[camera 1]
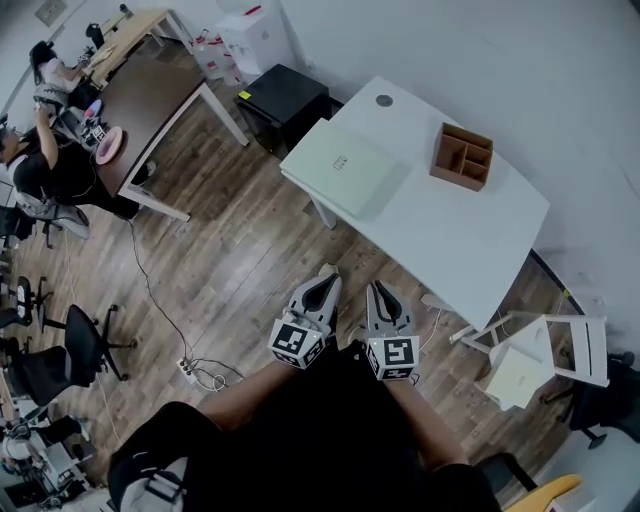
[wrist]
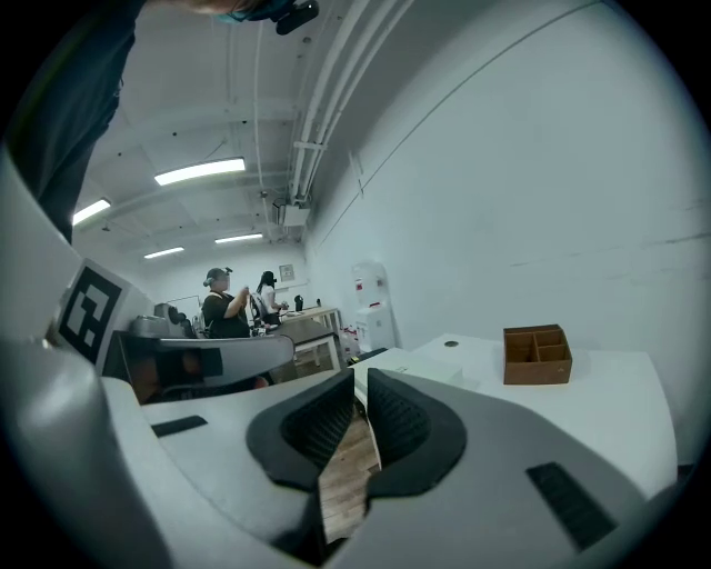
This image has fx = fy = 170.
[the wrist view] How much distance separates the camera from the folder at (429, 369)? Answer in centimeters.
about 46.5 centimeters
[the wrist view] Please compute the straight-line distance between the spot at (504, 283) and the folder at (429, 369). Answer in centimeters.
about 64.1 centimeters
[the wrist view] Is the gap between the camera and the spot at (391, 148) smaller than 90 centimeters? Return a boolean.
false
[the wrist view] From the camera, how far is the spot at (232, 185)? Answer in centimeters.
about 251.9 centimeters
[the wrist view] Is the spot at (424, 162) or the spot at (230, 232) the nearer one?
the spot at (424, 162)
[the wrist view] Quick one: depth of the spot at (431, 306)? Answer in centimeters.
about 118.2 centimeters
